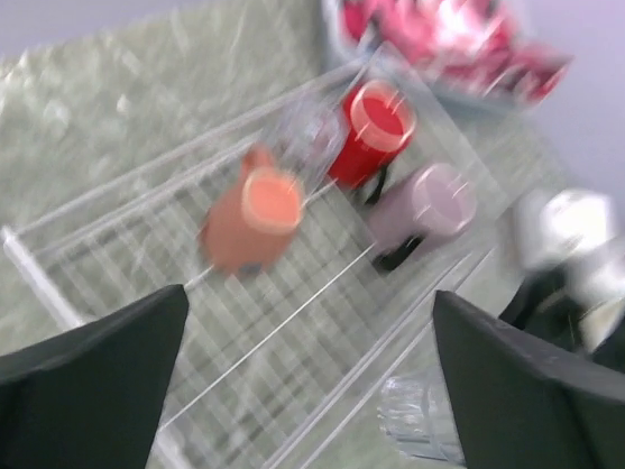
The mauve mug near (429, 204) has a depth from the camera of 44.1 centimeters.
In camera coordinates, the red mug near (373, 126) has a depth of 44.5 centimeters.
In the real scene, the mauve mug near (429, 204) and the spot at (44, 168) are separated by 37.8 centimeters, point to point.
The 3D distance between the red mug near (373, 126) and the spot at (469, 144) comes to 32.3 centimeters.
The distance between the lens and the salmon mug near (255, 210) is 34.0 centimeters.
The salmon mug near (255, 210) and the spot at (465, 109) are 44.7 centimeters apart.
